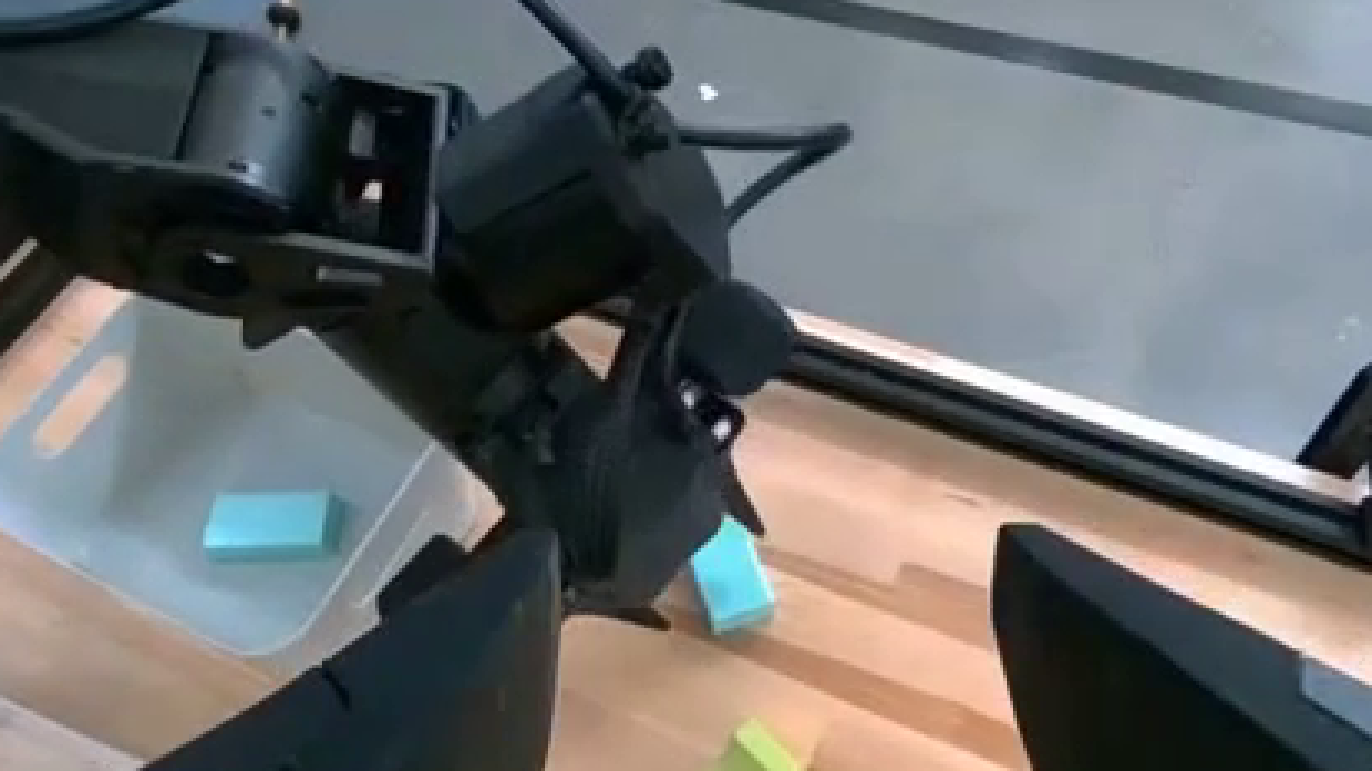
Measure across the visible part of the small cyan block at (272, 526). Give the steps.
Actual span ~ 6.5 cm
Opposite edges: (207, 526), (337, 526)
Apparent span = 337 - 207 = 130 px
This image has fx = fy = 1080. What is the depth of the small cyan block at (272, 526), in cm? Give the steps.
Distance from the camera = focal length * actual span / apparent span = 1080 * 6.5 / 130 = 54.0 cm
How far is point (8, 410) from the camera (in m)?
0.600
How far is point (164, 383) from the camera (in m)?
0.567
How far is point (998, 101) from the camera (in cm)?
188.9
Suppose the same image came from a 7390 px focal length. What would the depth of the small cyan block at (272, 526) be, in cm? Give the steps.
Distance from the camera = focal length * actual span / apparent span = 7390 * 6.5 / 130 = 369.5 cm
